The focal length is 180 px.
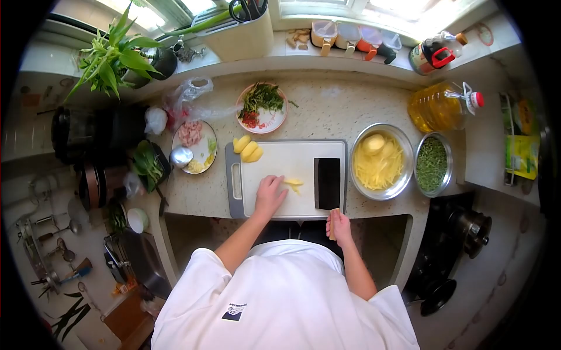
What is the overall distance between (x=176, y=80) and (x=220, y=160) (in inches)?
14.39

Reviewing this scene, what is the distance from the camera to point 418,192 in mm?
584

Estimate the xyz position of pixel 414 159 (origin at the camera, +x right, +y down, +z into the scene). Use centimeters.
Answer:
(48.7, -4.0, 49.3)

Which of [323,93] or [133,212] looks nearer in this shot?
[323,93]

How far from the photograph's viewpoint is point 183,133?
0.61m

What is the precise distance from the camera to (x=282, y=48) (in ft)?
1.44

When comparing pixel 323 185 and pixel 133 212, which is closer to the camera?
pixel 323 185

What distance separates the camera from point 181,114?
54.2cm

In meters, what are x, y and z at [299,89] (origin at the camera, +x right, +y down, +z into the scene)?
(0.085, -0.293, 0.596)

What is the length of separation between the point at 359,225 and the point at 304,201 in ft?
3.56

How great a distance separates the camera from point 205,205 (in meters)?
0.69

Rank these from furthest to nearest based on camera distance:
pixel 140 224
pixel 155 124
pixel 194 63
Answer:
pixel 140 224 → pixel 155 124 → pixel 194 63

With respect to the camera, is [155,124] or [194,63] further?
[155,124]

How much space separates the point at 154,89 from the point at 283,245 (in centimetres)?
79.2

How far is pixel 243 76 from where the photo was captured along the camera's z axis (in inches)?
22.26

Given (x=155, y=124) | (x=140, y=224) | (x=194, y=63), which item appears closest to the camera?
(x=194, y=63)

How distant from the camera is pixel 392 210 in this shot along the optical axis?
0.61 m

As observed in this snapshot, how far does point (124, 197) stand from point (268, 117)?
34.88 inches

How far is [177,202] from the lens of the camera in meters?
0.70

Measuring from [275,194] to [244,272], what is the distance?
0.28 m

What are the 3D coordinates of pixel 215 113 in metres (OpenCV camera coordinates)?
(-0.204, -0.198, 0.570)

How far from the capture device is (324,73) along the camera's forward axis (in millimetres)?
545

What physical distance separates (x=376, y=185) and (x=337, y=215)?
17.6 centimetres
